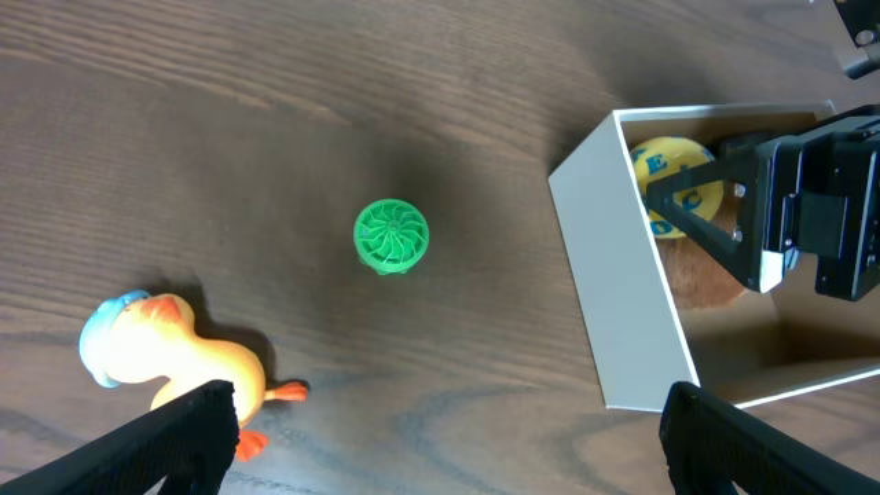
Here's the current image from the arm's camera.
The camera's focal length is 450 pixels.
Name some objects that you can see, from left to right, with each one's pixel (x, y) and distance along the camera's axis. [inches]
- orange duck toy: [135, 337], 9.5 in
- green round plastic object: [389, 235], 11.8 in
- white cardboard box: [788, 340], 14.7 in

